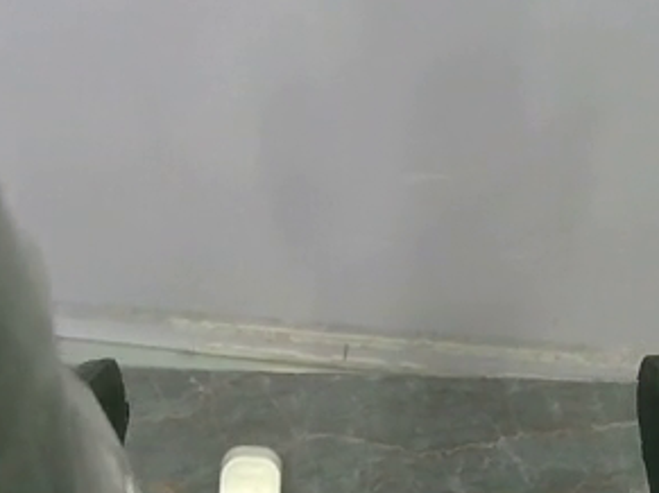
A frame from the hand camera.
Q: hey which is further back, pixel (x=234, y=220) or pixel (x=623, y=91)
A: Pixel (x=234, y=220).
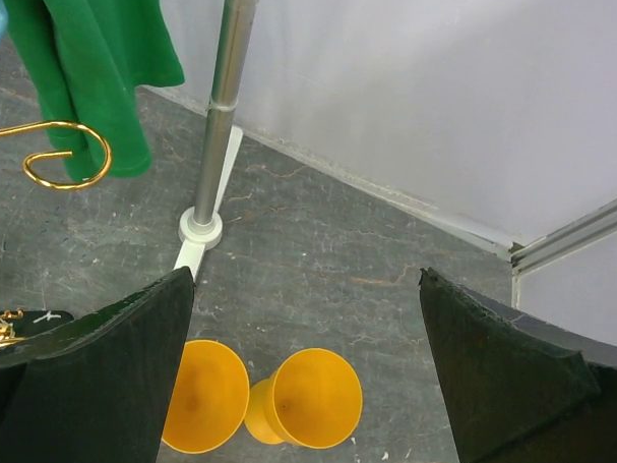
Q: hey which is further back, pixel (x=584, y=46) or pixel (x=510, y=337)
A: Pixel (x=584, y=46).
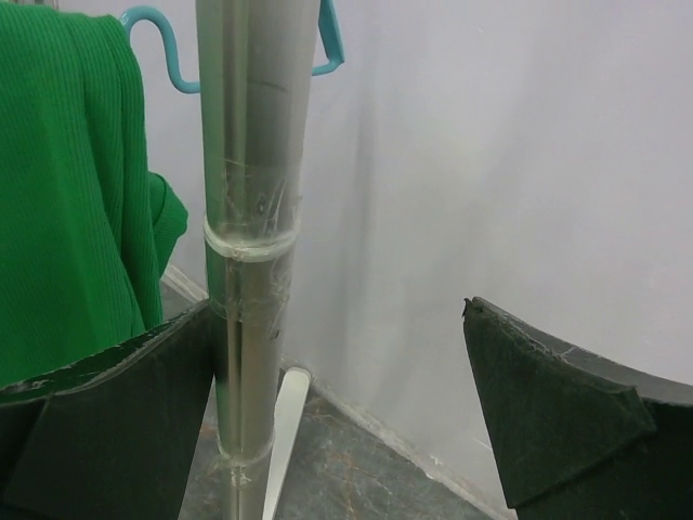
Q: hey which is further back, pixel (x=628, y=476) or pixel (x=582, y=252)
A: Pixel (x=582, y=252).
